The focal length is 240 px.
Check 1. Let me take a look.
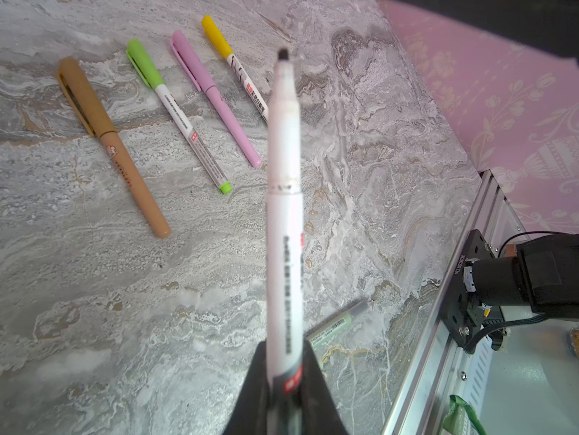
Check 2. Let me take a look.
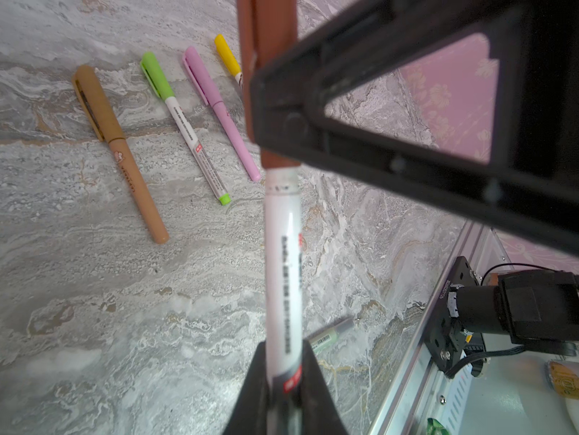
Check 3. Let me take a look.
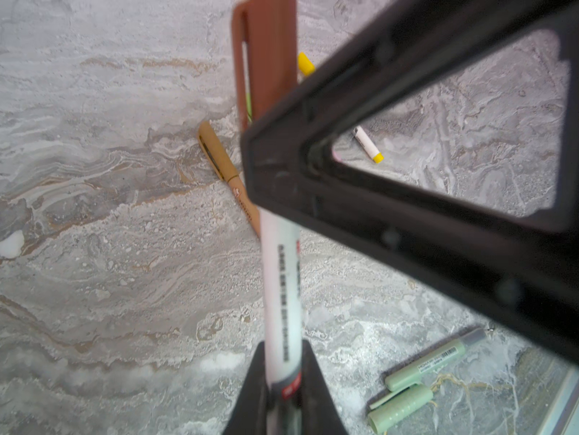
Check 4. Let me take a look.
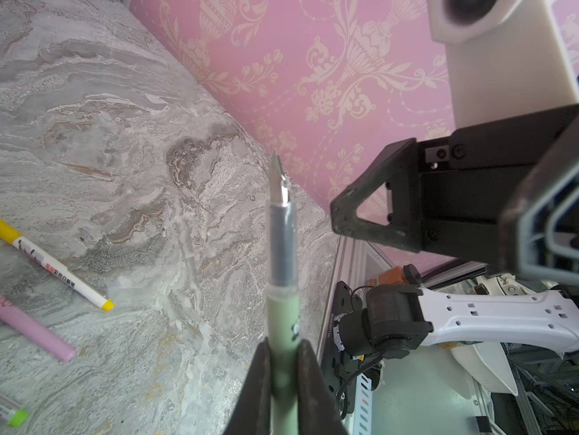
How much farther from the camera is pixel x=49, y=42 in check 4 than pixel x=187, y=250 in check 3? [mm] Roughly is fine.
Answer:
138 millimetres
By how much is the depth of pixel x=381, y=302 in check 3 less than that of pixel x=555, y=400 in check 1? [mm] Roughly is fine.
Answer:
208 millimetres
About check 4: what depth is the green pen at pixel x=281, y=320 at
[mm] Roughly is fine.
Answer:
approx. 82 millimetres
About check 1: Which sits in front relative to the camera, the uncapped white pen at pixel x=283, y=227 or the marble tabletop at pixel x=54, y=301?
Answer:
the uncapped white pen
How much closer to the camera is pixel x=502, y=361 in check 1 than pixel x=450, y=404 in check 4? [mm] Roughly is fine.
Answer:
179 millimetres
